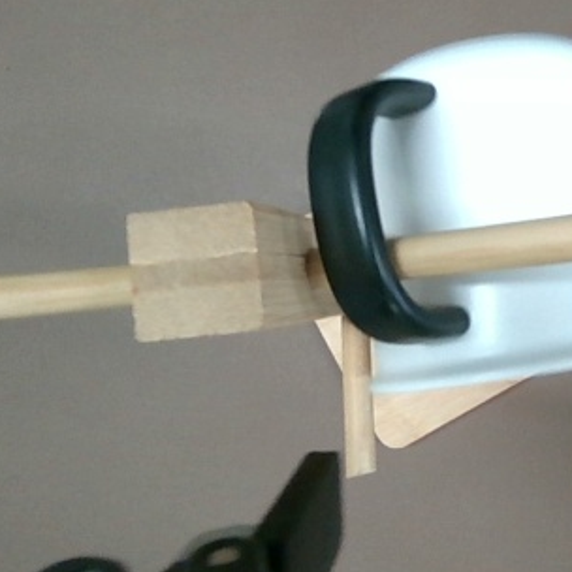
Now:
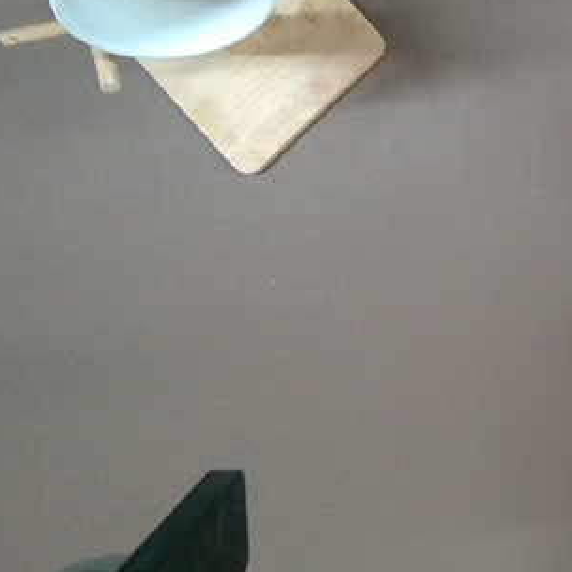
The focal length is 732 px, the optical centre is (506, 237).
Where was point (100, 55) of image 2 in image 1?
[359, 421]
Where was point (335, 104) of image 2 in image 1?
[520, 382]
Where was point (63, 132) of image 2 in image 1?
hidden
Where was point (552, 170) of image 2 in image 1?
out of view
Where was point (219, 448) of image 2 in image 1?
out of view
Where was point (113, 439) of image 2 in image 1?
out of view
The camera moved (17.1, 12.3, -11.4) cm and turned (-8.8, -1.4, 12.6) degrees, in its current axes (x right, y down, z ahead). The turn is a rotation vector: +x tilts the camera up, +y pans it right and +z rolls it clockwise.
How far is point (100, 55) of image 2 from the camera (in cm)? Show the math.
Match in image 1: (359, 421)
Lens distortion: small
Without the rotation = (359, 421) rotated by (8.8, 1.4, -12.6) degrees = (411, 330)
Disparity in x = 411 - 100 = 311 px
Pixels from centre = 411 - 506 = -95 px
Depth = (focal length · move right - pixels from centre · move ahead) / disparity = (732 · 17.1 - (-95) · (-11.4)) / 311 = (12517.2 - 1083) / 311 = 11434.2 / 311 = 36.8 cm
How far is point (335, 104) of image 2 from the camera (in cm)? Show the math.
Match in image 1: (520, 382)
Lens distortion: small
Without the rotation = (520, 382) rotated by (8.8, 1.4, -12.6) degrees = (556, 260)
Disparity in x = 556 - 335 = 221 px
Pixels from centre = 556 - 506 = 50 px
Depth = (focal length · move right - pixels from centre · move ahead) / disparity = (732 · 17.1 - 50 · (-11.4)) / 221 = (12517.2 - (-570)) / 221 = 13087.2 / 221 = 59.2 cm
